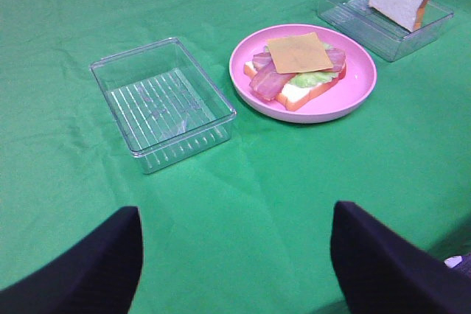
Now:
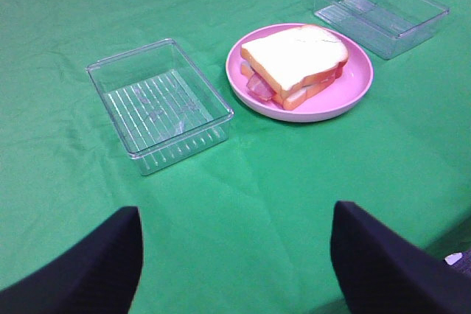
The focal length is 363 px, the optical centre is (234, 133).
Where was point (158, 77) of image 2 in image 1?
[161, 76]
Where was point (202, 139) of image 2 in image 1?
[204, 139]
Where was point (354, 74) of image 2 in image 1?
[357, 76]
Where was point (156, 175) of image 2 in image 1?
[158, 173]
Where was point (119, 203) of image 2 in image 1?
[120, 201]
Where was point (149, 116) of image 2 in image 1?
[151, 115]
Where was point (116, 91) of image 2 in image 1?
[119, 89]
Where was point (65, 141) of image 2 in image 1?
[67, 139]
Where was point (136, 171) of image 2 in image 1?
[138, 169]
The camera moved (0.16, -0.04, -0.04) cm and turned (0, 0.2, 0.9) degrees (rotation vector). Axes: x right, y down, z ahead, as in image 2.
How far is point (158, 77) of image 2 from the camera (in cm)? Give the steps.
Same point in image 1: (161, 76)
Lens distortion: small
Corrected for the turn = (161, 76) rotated by (0, -0.2, -0.9) degrees = (159, 77)
Parallax in x = 159 - 158 = 1 px, too small to triangulate
Estimated depth ~ 56.3 cm
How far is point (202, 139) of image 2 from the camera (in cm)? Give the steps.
Same point in image 1: (204, 139)
Lens distortion: small
Corrected for the turn = (204, 139) rotated by (0, -0.2, -0.9) degrees = (203, 139)
Parallax in x = 203 - 202 = 1 px, too small to triangulate
Estimated depth ~ 44.9 cm
